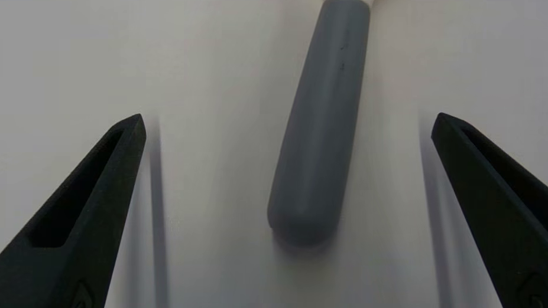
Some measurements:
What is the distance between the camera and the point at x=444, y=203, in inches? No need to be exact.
6 in or so.

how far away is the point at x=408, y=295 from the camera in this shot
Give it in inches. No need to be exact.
About 5 in from the camera.

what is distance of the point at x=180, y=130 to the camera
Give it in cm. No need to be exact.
That's 14 cm.

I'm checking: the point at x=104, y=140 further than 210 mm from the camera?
no

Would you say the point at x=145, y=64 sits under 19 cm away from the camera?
yes

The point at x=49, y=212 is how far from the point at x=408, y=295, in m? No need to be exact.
Roughly 0.12 m in a straight line.

